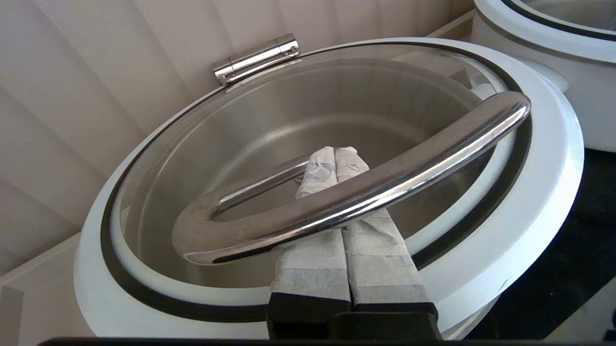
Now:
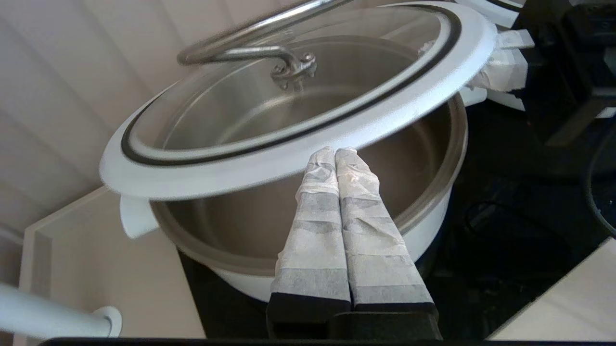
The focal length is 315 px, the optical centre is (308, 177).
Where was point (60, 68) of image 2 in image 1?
[35, 106]
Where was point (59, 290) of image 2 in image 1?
out of view
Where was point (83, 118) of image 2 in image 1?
[63, 159]
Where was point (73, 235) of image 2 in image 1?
[46, 291]
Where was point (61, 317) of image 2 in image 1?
out of view
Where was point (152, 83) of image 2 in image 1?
[141, 120]
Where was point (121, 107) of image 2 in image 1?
[106, 146]
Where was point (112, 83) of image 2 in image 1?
[96, 121]
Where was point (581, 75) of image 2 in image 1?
out of view
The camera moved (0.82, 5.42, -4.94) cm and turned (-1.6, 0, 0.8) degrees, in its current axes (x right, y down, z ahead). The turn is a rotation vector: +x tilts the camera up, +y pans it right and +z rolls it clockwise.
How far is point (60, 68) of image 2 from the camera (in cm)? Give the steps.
In image 1: (35, 106)
Lens distortion: small
Corrected for the turn = (35, 106) rotated by (1.6, 0, -0.8) degrees = (32, 101)
Shift in y = 101 − 68 = 33 px
Pixels from centre = 101 − 177 = -76 px
Depth = (focal length × move down − pixels from centre × move ahead) / shift = (315 × 5.42 − (-76) × (-4.94)) / 33 = (1707.3 − 375.44) / 33 = 1331.86 / 33 = 40.4 cm
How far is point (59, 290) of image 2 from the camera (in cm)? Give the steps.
In image 1: out of view, so can't triangulate
Estimated depth ≈ 38.8 cm
